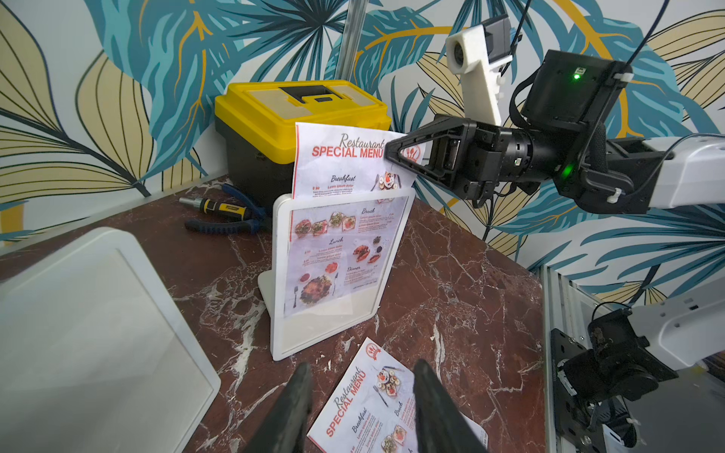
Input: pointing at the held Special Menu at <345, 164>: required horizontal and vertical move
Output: 15 mm to the left and 29 mm up
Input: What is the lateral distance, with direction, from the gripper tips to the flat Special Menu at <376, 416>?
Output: 19 mm to the right
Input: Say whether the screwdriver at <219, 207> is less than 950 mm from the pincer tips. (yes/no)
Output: Yes
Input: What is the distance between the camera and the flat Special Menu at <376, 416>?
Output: 324 mm
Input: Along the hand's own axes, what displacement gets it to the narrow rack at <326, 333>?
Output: 51 mm to the left, 205 mm down and 197 mm forward
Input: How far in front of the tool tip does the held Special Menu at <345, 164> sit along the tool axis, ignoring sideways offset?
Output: 170 mm
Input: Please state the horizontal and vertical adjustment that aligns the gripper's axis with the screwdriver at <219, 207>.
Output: 248 mm to the left and 86 mm down
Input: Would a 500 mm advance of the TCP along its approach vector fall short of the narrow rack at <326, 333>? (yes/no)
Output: No
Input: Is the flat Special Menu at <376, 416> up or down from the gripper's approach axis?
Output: Down
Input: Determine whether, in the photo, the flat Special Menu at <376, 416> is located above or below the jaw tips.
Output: Below
